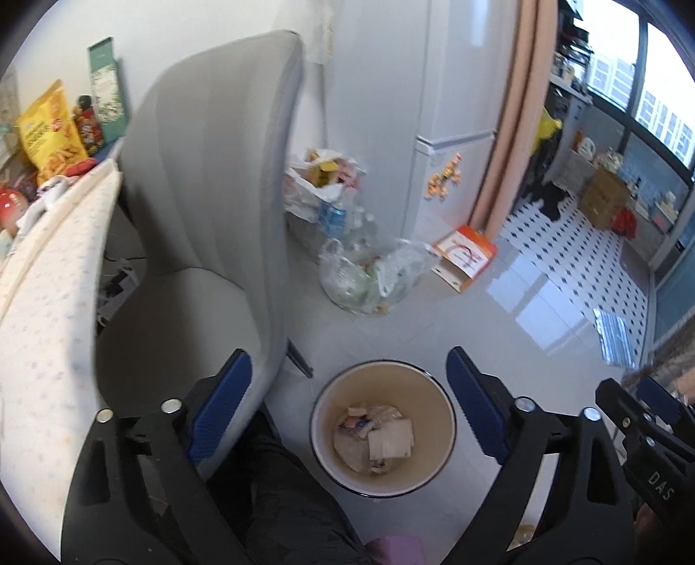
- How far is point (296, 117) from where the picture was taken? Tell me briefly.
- From where the picture was taken, point (296, 117) is about 91.8 centimetres away.
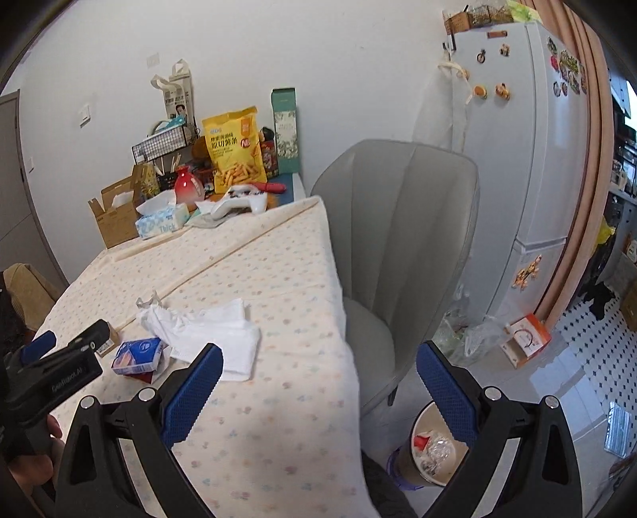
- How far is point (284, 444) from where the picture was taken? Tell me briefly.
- From where the picture was taken, point (284, 444) is about 17.5 centimetres away.
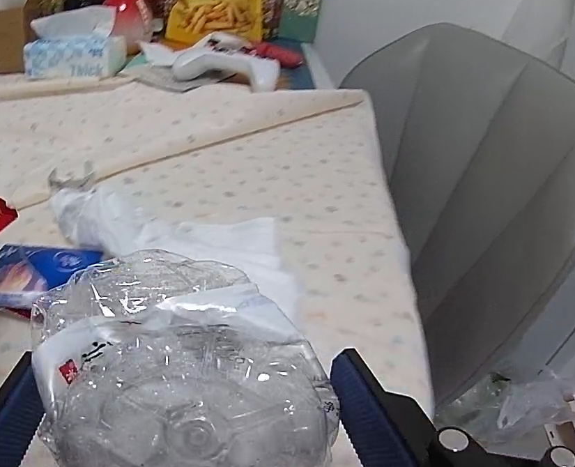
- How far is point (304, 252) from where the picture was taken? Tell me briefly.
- From where the picture was taken, point (304, 252) is about 32.3 centimetres away.
